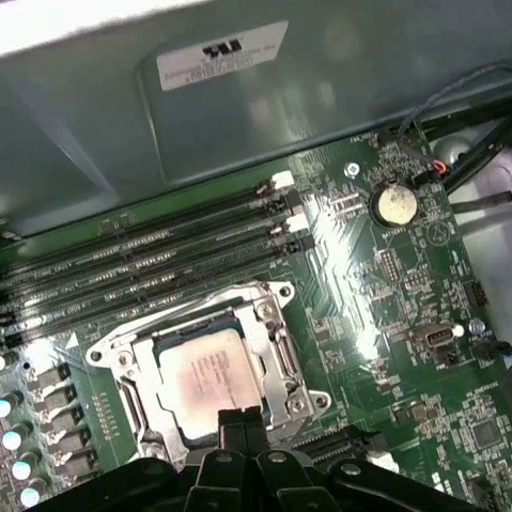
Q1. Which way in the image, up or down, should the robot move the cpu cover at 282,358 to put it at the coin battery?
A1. Up

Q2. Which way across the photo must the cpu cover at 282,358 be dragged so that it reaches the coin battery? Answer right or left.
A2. Right

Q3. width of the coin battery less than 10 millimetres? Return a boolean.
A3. False

